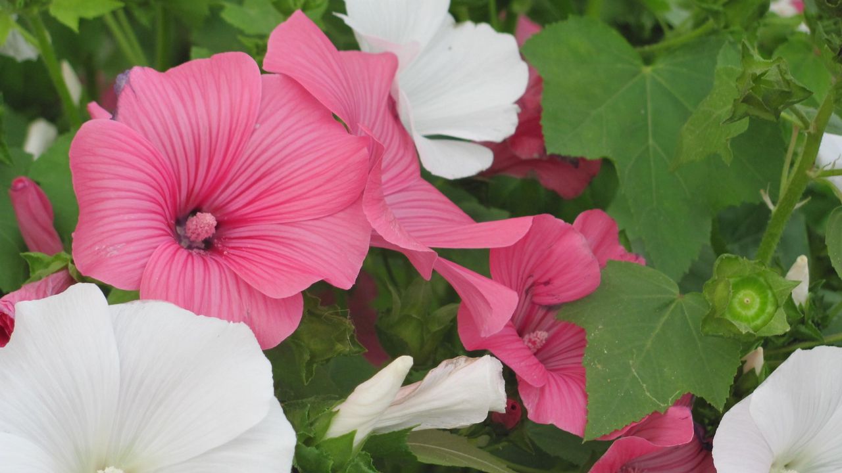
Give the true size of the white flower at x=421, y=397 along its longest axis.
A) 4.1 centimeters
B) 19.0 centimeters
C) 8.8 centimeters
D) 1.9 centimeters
A
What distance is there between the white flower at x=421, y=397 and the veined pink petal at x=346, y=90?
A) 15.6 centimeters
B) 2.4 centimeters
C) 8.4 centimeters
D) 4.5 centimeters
C
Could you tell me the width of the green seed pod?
1.3 centimeters.
